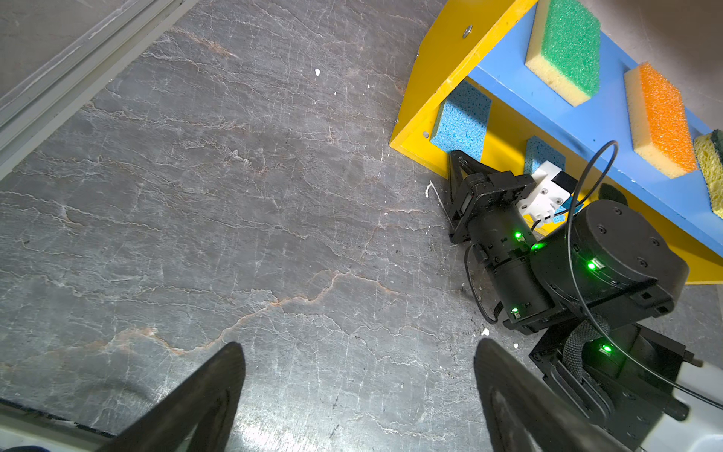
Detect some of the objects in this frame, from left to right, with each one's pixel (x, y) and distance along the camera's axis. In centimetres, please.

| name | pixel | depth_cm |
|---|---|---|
| blue sponge | [462, 118] | 36.2 |
| yellow and blue shelf | [484, 43] | 19.6 |
| green sponge | [563, 51] | 23.4 |

